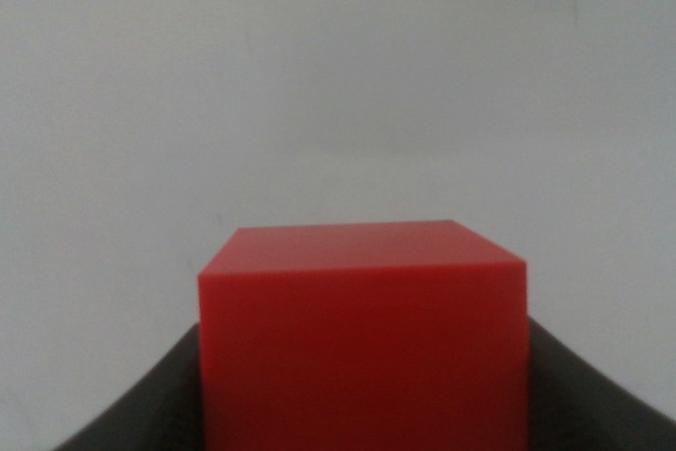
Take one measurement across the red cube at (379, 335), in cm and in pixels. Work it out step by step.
True size ≈ 5.4 cm
Edges: (201, 335), (526, 335)
Size in the image = 526 − 201 = 325 px
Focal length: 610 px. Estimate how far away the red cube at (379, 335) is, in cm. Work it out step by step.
Depth = focal length × true size / size in the image = 610 × 5.4 / 325 = 10.1 cm
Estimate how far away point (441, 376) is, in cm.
10.1
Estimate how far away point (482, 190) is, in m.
0.222
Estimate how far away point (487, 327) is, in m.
0.102
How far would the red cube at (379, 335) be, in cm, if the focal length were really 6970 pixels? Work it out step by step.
Depth = focal length × true size / size in the image = 6970 × 5.4 / 325 = 115.8 cm
